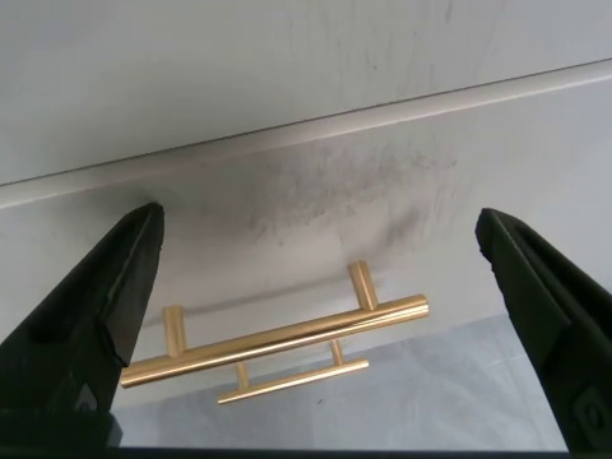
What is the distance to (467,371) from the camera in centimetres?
60.5

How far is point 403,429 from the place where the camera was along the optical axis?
1.921 ft

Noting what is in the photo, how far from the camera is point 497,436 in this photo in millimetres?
581

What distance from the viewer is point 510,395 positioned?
0.601 meters
